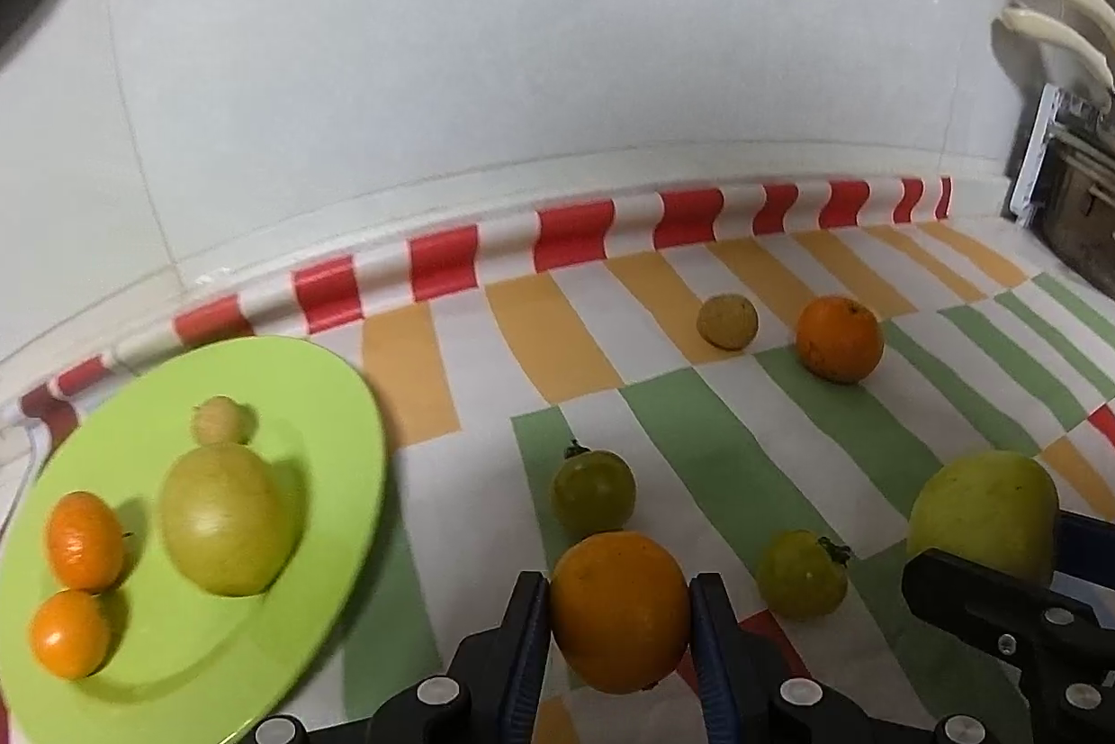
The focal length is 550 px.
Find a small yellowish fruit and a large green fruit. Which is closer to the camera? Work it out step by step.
Small yellowish fruit: pixel (726, 321), depth ~ 24.7 cm
Large green fruit: pixel (225, 519), depth ~ 13.6 cm
Compare the depths: 13.6 < 24.7
Answer: large green fruit
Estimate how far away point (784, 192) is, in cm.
32.7
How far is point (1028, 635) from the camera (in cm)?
8.7
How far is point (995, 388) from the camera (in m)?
0.249
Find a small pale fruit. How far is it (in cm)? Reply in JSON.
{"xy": [220, 422], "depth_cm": 18.9}
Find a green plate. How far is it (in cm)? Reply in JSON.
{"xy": [175, 702], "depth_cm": 12.1}
